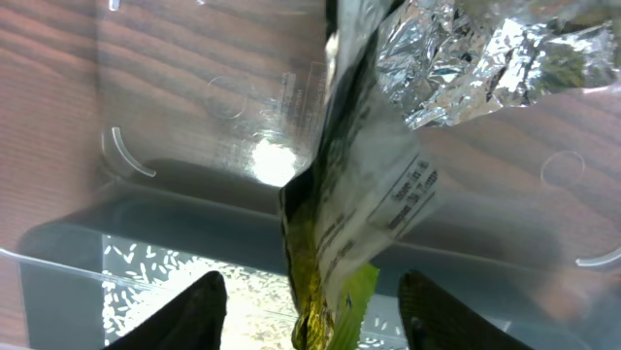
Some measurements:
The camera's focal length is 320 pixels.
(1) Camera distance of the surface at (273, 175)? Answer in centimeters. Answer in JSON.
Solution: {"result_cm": 16.5}
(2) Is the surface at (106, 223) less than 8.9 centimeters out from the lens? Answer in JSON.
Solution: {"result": false}
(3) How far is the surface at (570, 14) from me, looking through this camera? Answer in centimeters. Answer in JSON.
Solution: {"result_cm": 13.2}
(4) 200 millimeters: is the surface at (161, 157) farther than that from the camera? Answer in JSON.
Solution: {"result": false}
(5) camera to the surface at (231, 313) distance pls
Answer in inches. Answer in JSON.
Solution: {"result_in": 7.7}
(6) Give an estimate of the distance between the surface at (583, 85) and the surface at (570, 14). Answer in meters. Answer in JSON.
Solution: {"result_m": 0.032}
